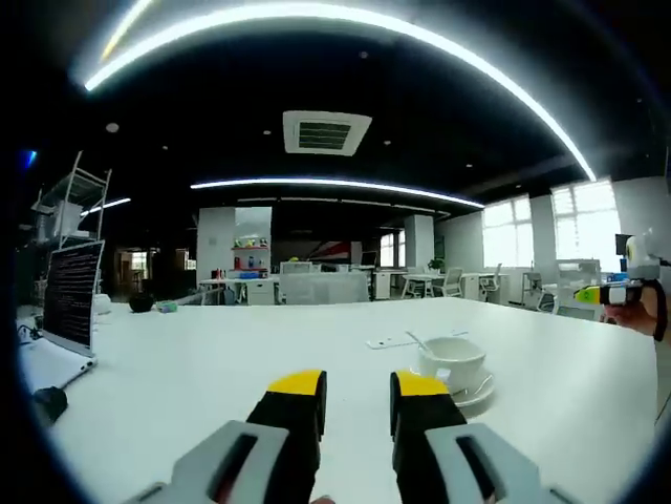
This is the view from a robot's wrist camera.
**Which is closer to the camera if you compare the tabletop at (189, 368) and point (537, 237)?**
The nearer one is the tabletop at (189, 368).

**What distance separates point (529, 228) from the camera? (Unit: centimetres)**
It's roughly 377.3 cm from the lens.

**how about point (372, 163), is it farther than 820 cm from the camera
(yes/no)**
no

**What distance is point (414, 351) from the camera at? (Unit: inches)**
The depth is 17.7 in.

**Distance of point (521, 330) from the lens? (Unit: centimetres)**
Roughly 49.5 cm from the viewpoint.

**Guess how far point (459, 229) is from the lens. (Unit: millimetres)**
Close to 5888 mm.

